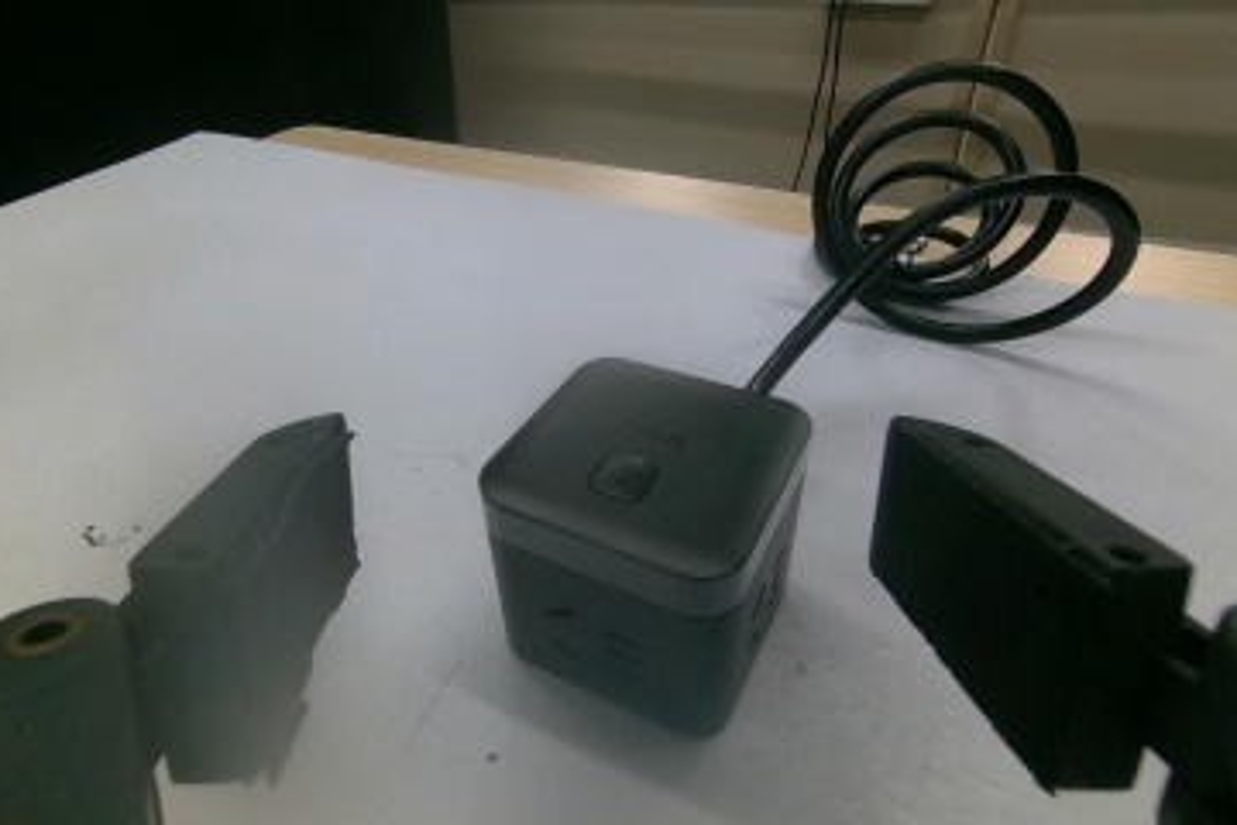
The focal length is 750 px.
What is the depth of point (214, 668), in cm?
6.9
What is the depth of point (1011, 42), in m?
1.126
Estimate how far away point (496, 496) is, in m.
0.156
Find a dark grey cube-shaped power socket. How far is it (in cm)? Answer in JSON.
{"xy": [644, 479], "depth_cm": 15.5}
